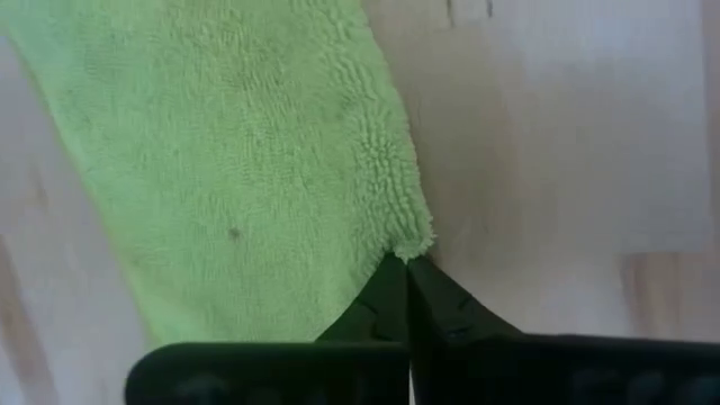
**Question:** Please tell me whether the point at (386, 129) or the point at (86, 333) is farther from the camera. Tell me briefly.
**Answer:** That's the point at (86, 333).

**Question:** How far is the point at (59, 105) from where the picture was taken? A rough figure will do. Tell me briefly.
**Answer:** 16 centimeters.

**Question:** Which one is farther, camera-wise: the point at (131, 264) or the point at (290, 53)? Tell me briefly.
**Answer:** My answer is the point at (131, 264).

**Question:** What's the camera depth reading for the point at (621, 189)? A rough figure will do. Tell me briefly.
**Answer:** 10 centimeters, roughly.

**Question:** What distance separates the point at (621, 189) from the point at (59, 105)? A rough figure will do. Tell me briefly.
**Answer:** 22 centimeters

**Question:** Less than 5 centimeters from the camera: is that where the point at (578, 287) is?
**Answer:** No.

